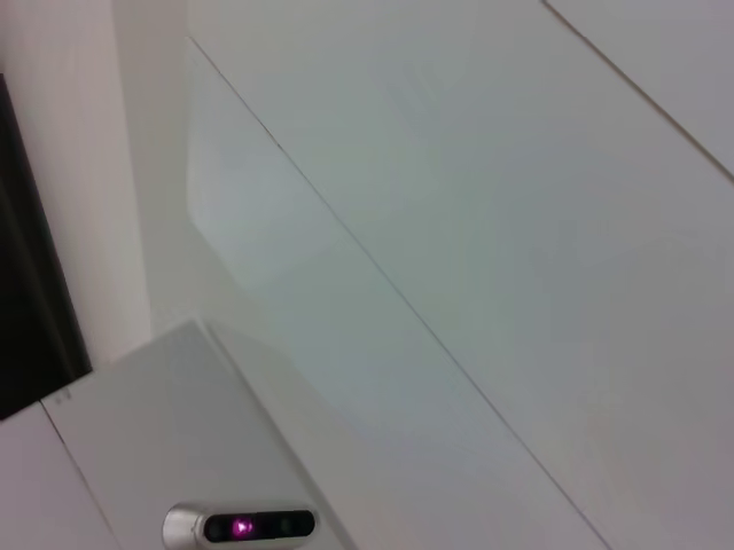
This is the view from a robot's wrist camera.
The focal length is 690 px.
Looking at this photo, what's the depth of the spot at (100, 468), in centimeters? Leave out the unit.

116.5

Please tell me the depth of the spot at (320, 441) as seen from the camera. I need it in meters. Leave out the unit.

1.017

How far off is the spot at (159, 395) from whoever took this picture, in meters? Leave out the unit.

1.211

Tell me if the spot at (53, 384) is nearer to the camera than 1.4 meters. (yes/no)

no

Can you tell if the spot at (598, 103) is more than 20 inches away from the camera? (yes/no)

no

